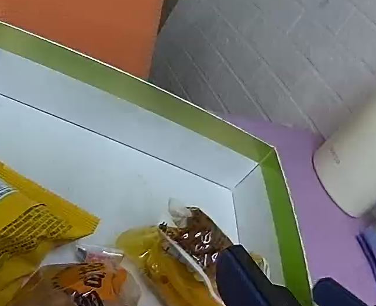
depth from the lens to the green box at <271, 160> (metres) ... 0.330
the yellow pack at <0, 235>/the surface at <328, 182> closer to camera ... yellow pack at <0, 235>
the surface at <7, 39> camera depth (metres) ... 0.239
